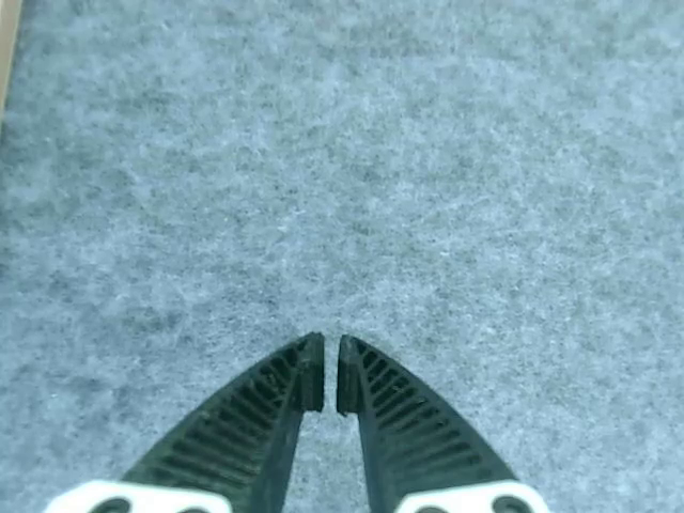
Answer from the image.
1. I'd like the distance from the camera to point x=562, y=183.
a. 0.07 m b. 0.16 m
b.
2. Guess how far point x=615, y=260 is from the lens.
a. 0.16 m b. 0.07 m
a.
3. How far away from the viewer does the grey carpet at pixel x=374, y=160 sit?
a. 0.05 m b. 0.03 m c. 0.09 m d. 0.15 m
d.
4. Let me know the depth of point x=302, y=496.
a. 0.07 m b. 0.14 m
b.
